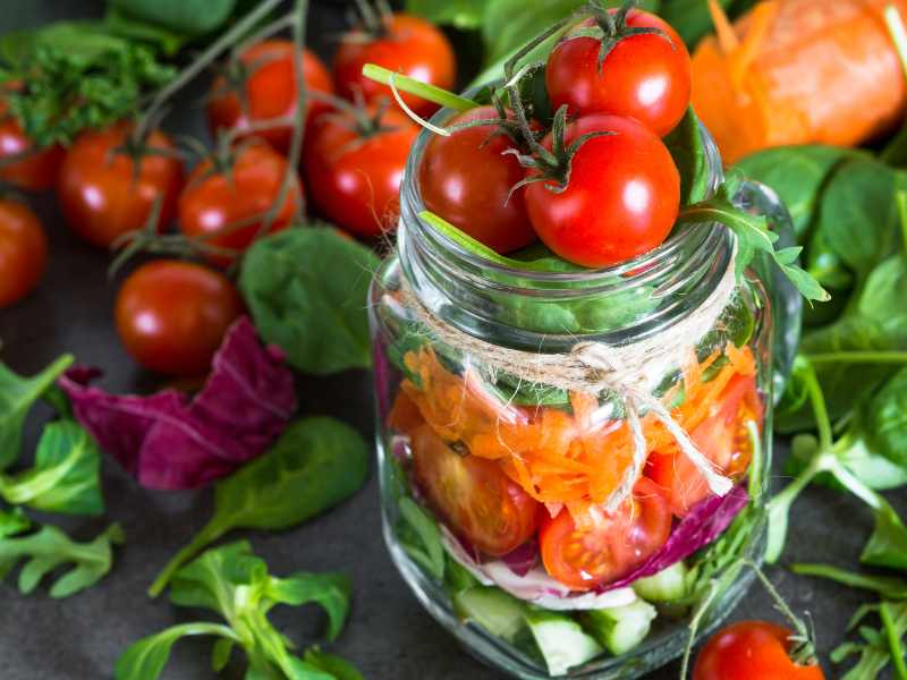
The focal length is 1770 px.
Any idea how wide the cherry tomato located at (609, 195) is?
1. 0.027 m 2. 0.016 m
1
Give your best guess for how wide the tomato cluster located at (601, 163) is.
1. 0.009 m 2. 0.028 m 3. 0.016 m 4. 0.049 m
4
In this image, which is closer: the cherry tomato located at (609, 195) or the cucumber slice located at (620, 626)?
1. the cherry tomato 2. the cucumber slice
1
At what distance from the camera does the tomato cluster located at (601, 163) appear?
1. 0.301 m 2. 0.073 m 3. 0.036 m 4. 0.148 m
1
